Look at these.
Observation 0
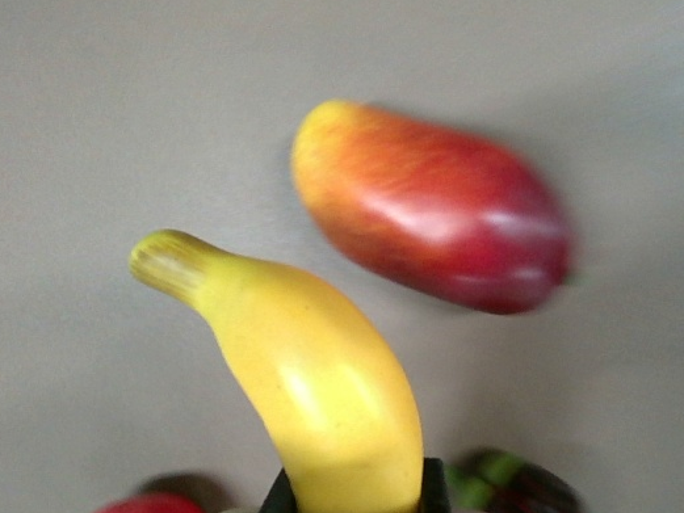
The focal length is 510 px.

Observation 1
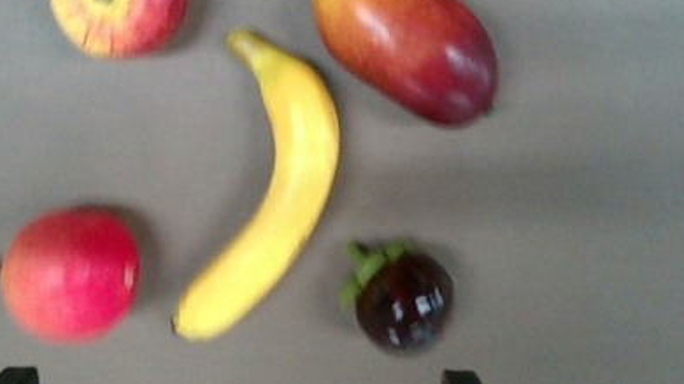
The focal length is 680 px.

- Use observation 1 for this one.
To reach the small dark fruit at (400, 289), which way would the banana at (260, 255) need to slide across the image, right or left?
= right
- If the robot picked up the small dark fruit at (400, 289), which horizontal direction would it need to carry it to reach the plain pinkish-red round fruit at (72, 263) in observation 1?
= left
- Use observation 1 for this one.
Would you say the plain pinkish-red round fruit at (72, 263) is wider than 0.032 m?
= Yes.
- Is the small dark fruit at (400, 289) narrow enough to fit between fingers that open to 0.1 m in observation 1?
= Yes.
